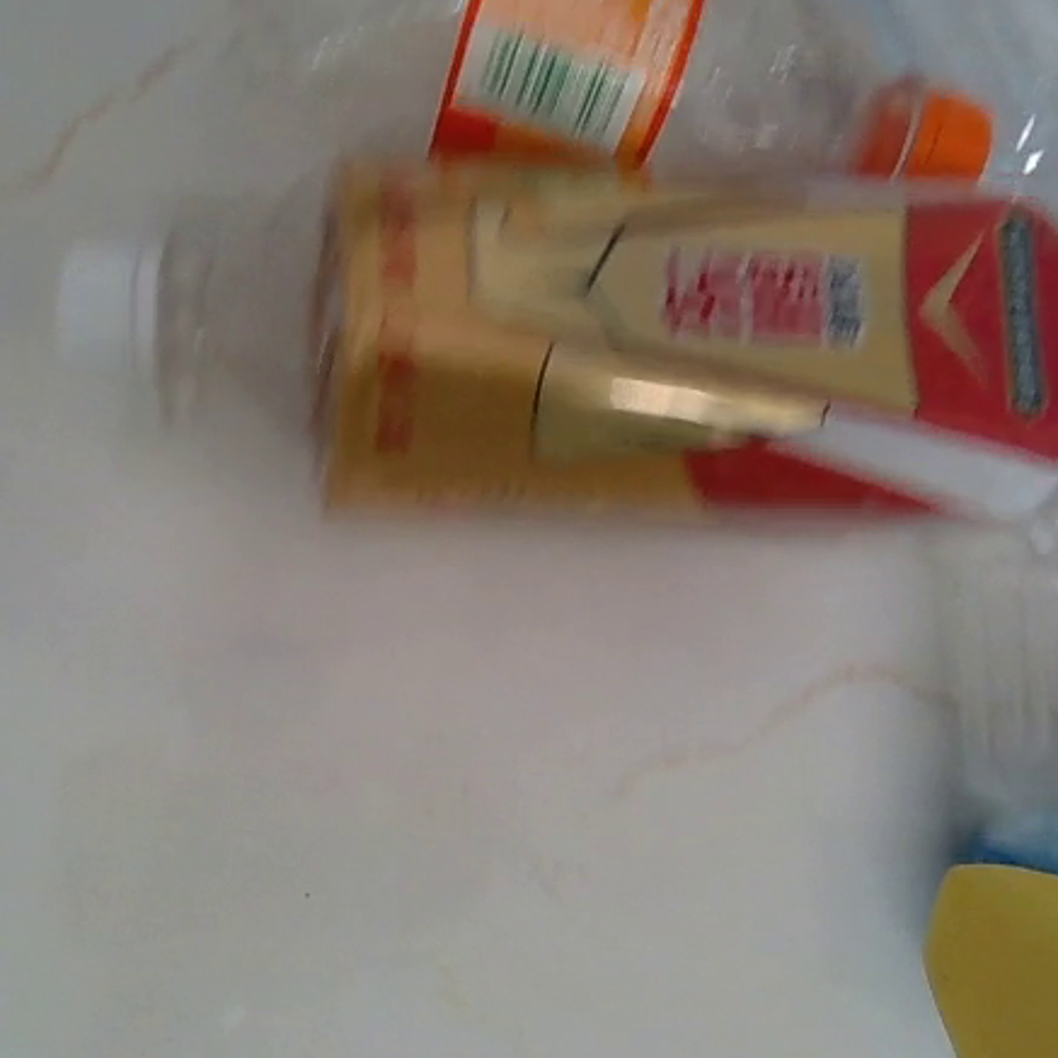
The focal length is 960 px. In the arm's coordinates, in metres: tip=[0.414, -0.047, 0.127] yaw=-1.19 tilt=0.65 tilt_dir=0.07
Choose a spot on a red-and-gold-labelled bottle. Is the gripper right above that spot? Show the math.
Red-and-gold-labelled bottle: pixel (700, 347)
Where the gripper would land: (337, 814)
Offset right in the picture ≈ 0.051 m
Offset up in the picture ≈ 0.079 m
Picture right, in the arm's axes = (cos(yaw), sin(yaw)) = (cos(-1.19), sin(-1.19)) = (0.372, -0.928)
Picture up, in the arm's axes = (-sin(yaw), cos(yaw)) = (0.928, 0.372)
Move = offset right * picture right + offset up * picture up = 0.051 * (0.372, -0.928) + 0.079 * (0.928, 0.372) = (0.092, -0.018) m
Target = tip + move = (0.414, -0.047) + (0.092, -0.018) = (0.506, -0.065) m
Distance to move = sqrt(0.092^2 + (-0.018)^2) = 0.094 m
Lined up (within 0.02 m)? 0.094 >= 0.02, so no
